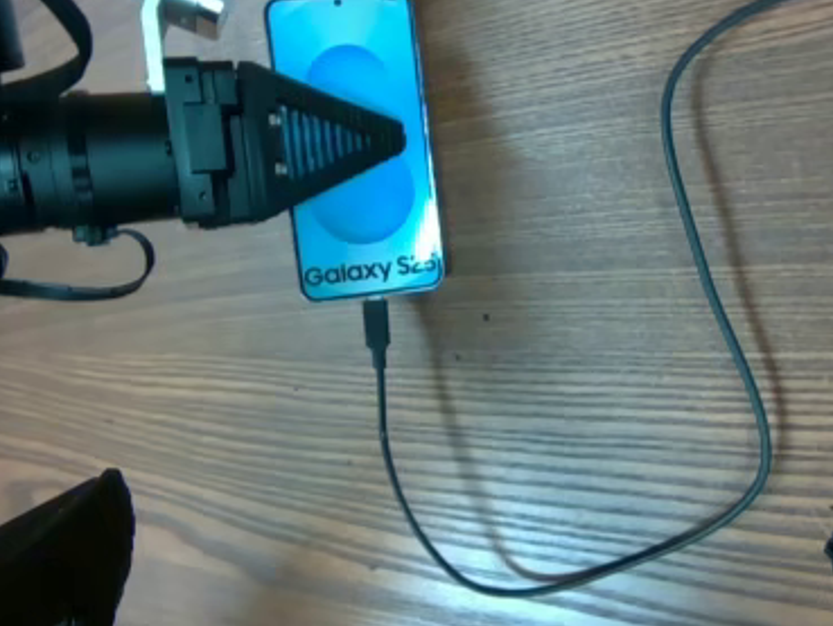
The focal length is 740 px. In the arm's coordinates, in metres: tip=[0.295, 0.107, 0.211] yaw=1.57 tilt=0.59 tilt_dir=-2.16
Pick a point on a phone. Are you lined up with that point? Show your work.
Phone: at (339, 32)
Going straight down, the gripper lands at: (763, 281)
Gap right in the picture ≈ -0.187 m
Gap up in the picture ≈ 0.106 m
Picture right, in the arm's axes = (cos(yaw), sin(yaw)) = (cos(1.57), sin(1.57)) = (0.001, 1.000)
Picture up, in the arm's axes = (-sin(yaw), cos(yaw)) = (-1.000, 0.001)
Move = gap right × picture right + gap up × picture up = -0.187 × (0.001, 1.000) + 0.106 × (-1.000, 0.001) = (-0.106, -0.187) m
Target = tip + move = (0.295, 0.107) + (-0.106, -0.187) = (0.189, -0.080) m
Distance to move = √((-0.106)² + (-0.187)²) = 0.215 m
Lined up (within 0.02 m)? 0.215 ≥ 0.02, so no
